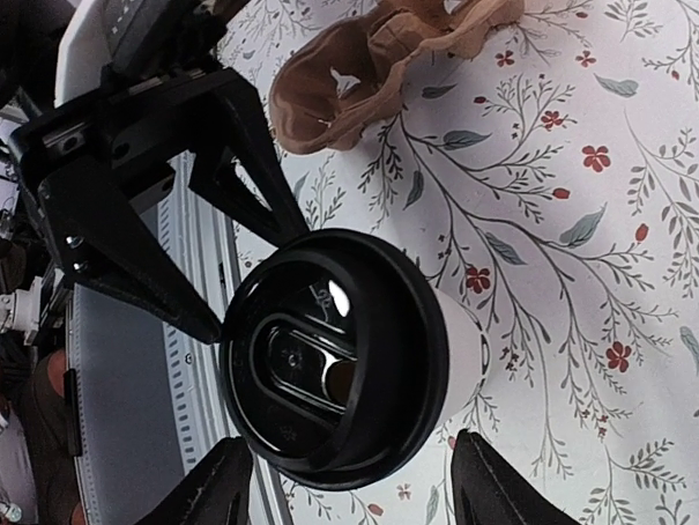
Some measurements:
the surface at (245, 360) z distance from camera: 13.1 centimetres.
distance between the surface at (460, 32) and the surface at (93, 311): 64.2 centimetres.
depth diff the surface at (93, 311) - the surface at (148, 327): 13.7 centimetres.
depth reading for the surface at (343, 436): 9.6 centimetres.
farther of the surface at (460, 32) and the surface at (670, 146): The surface at (460, 32).
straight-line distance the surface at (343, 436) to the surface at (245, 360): 5.1 centimetres.
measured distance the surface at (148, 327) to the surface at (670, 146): 50.2 centimetres.
